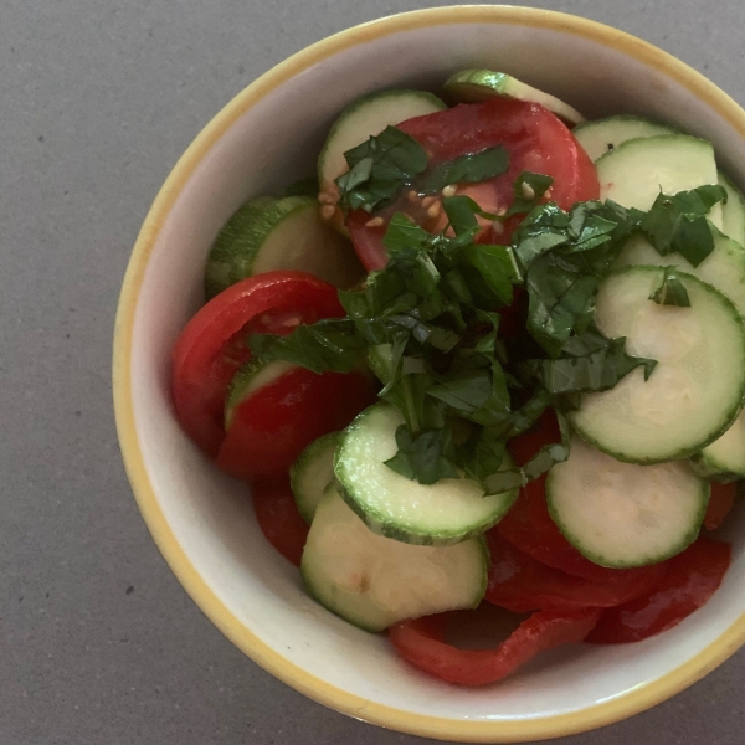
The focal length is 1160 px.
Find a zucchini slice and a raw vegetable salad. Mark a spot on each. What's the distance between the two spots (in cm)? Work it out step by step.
Zucchini slice: at (385, 570), depth ≈ 23.8 cm
Raw vegetable salad: at (486, 373), depth ≈ 22.4 cm
Gap across the image ≈ 4.5 cm
Depth gap = 23.8 - 22.4 = 1.4 cm
Total distance = sqrt(gap across the image^2 + depth gap^2) = sqrt(4.5^2 + 1.4^2) = 4.7 cm
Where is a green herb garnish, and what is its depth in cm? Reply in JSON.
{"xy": [466, 314], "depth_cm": 22.8}
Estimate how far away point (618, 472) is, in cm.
23.0
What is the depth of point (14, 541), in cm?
28.2
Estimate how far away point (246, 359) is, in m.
0.244
